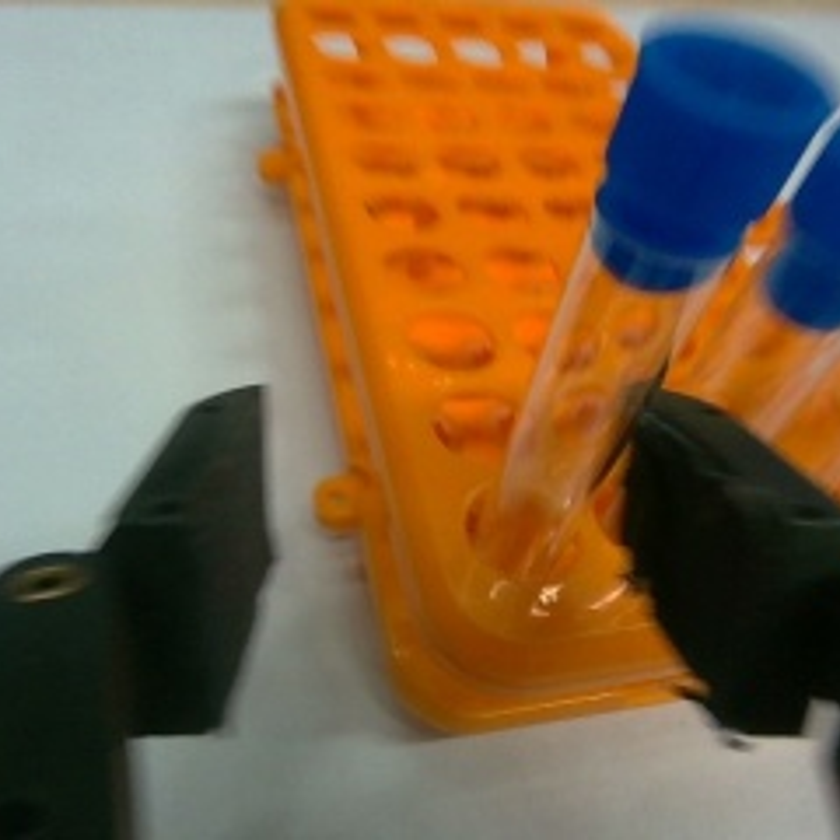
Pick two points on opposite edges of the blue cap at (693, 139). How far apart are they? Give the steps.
Actual size ~ 1.3 cm
Endpoints: (619, 115), (788, 171)
Size in pixels = sqrt((788 - 619)**2 + (171 - 115)**2) = 178 px
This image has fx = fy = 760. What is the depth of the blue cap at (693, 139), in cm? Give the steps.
Distance = focal length * actual size / size in pixels = 760 * 1.3 / 178 = 5.6 cm
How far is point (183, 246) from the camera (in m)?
0.24
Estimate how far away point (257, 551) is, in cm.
9.5
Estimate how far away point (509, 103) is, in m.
0.23
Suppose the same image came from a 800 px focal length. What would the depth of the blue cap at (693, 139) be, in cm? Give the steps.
Distance = focal length * actual size / size in pixels = 800 * 1.3 / 178 = 5.8 cm
